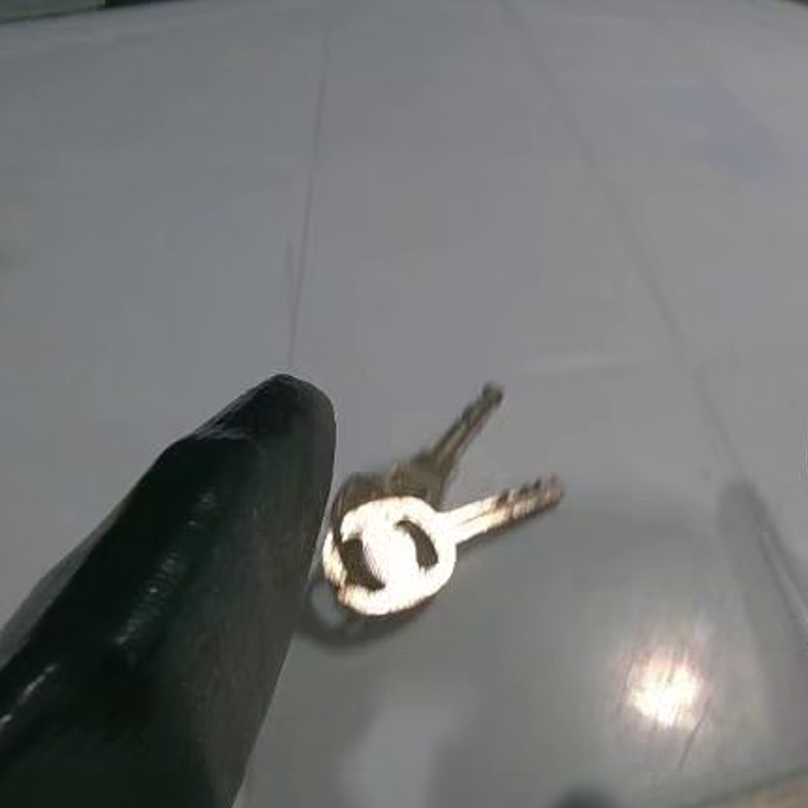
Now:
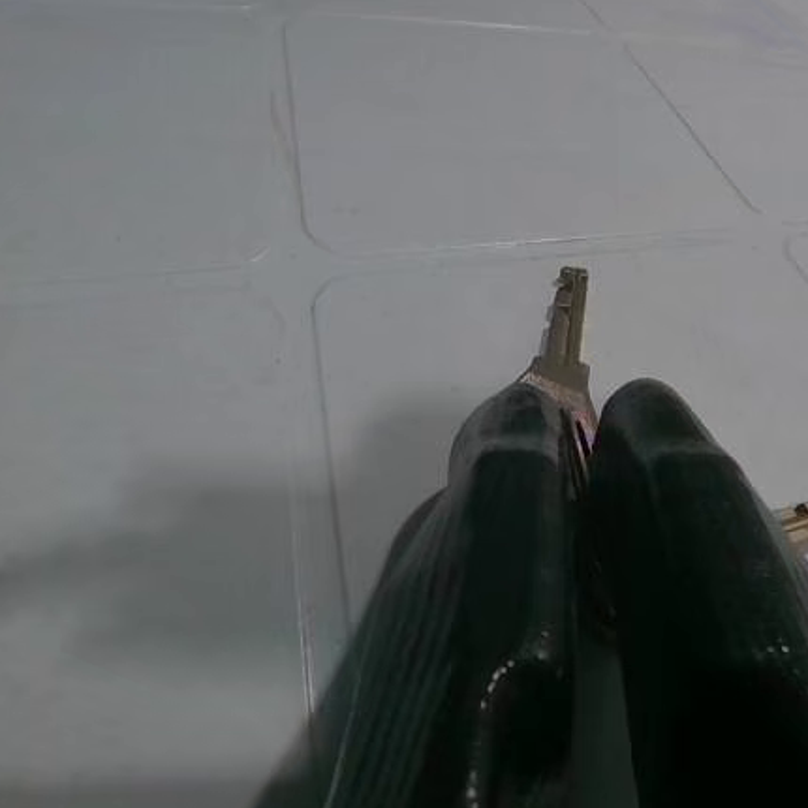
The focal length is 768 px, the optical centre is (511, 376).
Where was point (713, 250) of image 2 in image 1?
[629, 376]
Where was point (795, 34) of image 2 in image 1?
[782, 160]
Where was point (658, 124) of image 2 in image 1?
[616, 259]
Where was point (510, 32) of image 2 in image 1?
[505, 175]
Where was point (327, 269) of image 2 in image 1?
hidden
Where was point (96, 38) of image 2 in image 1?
[166, 199]
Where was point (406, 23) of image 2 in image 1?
[416, 171]
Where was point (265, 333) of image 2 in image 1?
hidden
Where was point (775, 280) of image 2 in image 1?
[677, 403]
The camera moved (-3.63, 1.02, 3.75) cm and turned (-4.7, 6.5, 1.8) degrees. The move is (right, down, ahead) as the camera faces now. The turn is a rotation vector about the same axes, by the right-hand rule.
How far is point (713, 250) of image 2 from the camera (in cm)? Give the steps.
Same point in image 1: (629, 376)
Lens distortion: small
With the camera's turn undone = (629, 376) rotated by (4.7, -6.5, -1.8) degrees = (540, 311)
Disparity in x = 540 − 713 = -173 px
Pixels from centre = 540 − 511 = 29 px
Depth = (focal length × move right − pixels from centre × move ahead) ÷ disparity = (768 × (-3.63) − 29 × 3.75) ÷ (-173) = (-2787.84 − 108.75) ÷ (-173) = -2896.59 ÷ (-173) = 16.7 cm
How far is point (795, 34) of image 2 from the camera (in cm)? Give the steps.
Same point in image 1: (782, 160)
Lens distortion: small
With the camera's turn undone = (782, 160) rotated by (4.7, -6.5, -1.8) degrees = (685, 91)
Disparity in x = 685 − 795 = -110 px
Pixels from centre = 685 − 511 = 174 px
Depth = (focal length × move right − pixels from centre × move ahead) ÷ disparity = (768 × (-3.63) − 174 × 3.75) ÷ (-110) = (-2787.84 − 652.5) ÷ (-110) = -3440.34 ÷ (-110) = 31.3 cm
